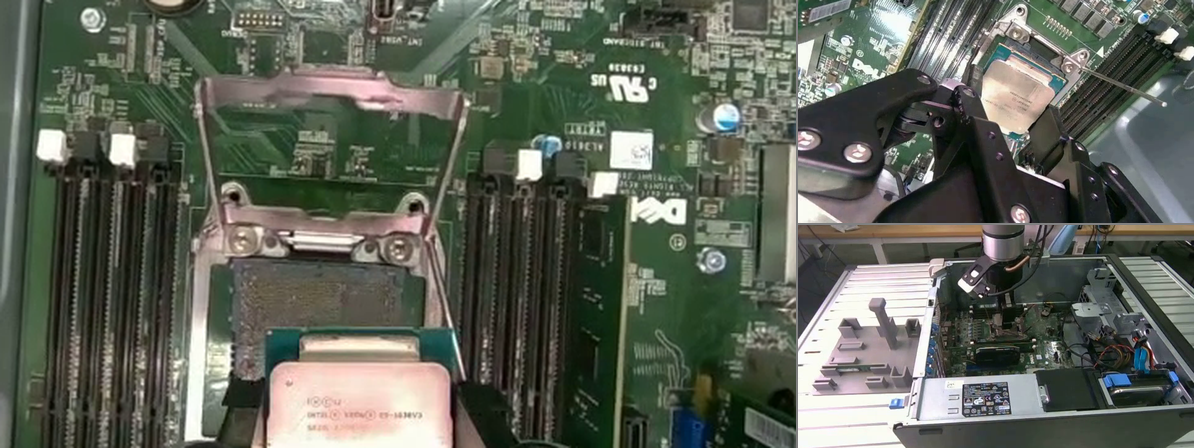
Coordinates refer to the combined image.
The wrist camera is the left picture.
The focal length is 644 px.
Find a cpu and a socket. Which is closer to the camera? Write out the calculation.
Cpu: at (357, 433), depth ~ 15.1 cm
Socket: at (322, 306), depth ~ 19.4 cm
Compare the depths: 15.1 < 19.4
Answer: cpu
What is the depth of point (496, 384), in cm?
19.5
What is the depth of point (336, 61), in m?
0.20
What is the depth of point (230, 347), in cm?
19.6
